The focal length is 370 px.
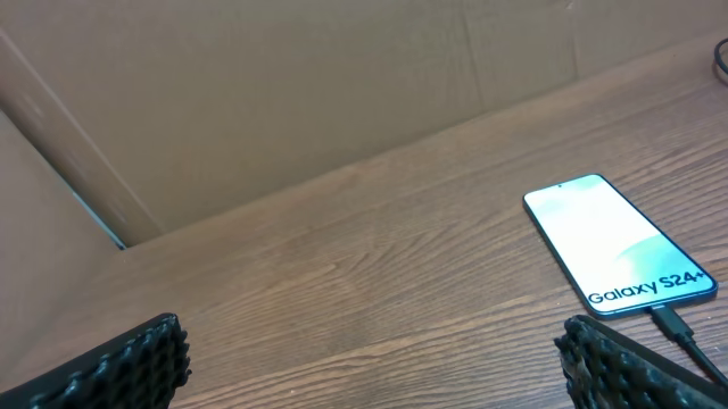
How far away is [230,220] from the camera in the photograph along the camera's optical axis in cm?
62.3

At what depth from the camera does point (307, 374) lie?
0.300m

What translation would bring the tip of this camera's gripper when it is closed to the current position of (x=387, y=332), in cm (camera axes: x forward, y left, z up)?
(21.0, -1.9, -7.1)

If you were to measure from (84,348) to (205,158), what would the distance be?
0.335 m

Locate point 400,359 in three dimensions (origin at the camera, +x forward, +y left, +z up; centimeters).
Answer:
(27.9, -2.7, -11.7)

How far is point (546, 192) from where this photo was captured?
0.363m

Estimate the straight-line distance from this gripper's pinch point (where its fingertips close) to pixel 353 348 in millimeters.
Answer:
227

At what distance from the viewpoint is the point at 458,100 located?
586 millimetres

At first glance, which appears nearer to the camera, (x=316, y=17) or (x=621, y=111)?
(x=621, y=111)

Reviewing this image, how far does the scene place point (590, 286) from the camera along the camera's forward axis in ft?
0.859

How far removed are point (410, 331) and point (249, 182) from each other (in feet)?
1.554

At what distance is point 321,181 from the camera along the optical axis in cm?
61.8

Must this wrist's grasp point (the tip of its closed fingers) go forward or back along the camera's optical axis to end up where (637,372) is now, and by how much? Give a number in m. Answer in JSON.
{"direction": "back", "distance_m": 0.030}

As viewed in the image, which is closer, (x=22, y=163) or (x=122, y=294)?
(x=122, y=294)

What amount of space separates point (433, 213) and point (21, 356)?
1.944 ft

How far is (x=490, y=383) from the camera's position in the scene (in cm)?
24.0

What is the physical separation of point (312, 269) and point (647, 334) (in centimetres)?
30.4

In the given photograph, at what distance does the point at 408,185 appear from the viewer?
494 mm

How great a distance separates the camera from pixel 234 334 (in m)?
0.375

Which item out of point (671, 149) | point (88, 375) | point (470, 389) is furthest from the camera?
point (671, 149)

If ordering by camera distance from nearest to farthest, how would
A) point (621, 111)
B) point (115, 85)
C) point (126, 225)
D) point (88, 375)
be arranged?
point (88, 375)
point (621, 111)
point (115, 85)
point (126, 225)

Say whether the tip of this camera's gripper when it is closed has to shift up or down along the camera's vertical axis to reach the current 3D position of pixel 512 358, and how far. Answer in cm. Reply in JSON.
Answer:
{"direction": "down", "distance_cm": 7.0}

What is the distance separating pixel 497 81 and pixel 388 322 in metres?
0.429

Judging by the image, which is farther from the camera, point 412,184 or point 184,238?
point 184,238

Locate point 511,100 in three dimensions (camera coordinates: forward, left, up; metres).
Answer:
(0.586, -0.232, 0.167)

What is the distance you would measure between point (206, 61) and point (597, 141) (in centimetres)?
55.1

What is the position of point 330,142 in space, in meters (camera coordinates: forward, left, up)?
(0.630, 0.059, 0.107)
